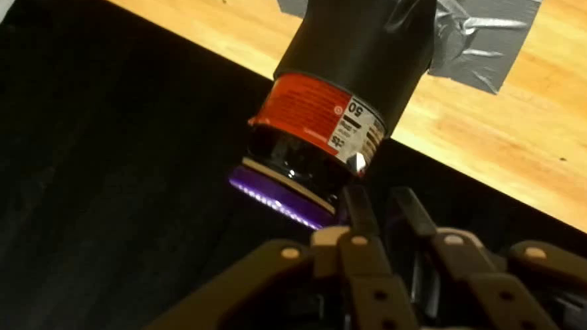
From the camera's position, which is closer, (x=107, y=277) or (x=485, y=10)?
(x=485, y=10)

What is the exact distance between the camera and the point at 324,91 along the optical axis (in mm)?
260

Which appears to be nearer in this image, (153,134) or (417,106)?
(417,106)

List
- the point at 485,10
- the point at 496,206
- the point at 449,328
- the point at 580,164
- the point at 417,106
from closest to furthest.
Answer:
the point at 449,328 < the point at 485,10 < the point at 580,164 < the point at 417,106 < the point at 496,206

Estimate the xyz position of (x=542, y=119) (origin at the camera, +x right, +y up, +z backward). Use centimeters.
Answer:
(16.7, 3.1, -32.8)

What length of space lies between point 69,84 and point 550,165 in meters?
0.783

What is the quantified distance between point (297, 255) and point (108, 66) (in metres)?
0.849

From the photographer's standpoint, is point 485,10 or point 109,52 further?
point 109,52

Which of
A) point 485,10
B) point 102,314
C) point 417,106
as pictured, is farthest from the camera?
point 102,314

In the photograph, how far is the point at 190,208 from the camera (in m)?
0.838

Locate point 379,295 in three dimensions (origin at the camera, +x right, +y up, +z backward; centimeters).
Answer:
(1.7, -2.6, -9.8)

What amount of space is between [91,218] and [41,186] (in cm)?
10.4

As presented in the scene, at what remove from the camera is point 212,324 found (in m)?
0.095

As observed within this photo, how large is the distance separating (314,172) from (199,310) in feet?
0.542

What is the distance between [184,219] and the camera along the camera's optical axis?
0.835m

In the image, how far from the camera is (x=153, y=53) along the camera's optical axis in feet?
2.866

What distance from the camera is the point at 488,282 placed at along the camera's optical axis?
0.337 ft

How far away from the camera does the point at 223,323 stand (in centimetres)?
9.5

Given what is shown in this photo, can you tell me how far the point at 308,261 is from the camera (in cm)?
12.0

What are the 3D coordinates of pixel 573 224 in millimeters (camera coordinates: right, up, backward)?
(282, -60, -497)

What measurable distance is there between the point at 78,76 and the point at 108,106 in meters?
0.080

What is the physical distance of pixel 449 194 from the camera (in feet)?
2.443
